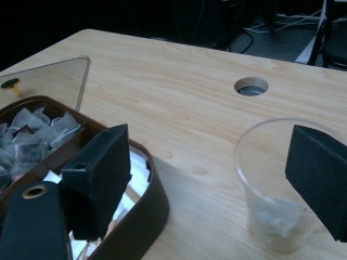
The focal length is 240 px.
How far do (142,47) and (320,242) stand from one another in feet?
1.567

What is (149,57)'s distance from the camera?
0.482 metres

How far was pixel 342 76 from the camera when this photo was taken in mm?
326

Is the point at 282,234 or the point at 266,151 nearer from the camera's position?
the point at 282,234

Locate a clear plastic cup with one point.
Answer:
(276, 183)

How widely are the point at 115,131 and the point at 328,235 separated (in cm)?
19.6

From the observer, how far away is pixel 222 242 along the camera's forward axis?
0.200 meters

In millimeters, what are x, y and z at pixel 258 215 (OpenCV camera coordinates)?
(55, 55, 149)

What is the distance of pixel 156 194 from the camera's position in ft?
0.637

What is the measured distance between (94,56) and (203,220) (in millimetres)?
454

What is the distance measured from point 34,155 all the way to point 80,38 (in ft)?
1.575

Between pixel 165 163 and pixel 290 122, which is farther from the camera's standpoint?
pixel 165 163

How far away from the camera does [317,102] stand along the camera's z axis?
29.8cm

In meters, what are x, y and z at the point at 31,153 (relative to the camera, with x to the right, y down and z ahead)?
(-0.154, 0.025, 0.264)

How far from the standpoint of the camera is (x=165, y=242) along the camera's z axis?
21.1 cm

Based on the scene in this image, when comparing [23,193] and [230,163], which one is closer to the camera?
[23,193]

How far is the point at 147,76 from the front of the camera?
1.406ft

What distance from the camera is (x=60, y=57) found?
1.871 feet
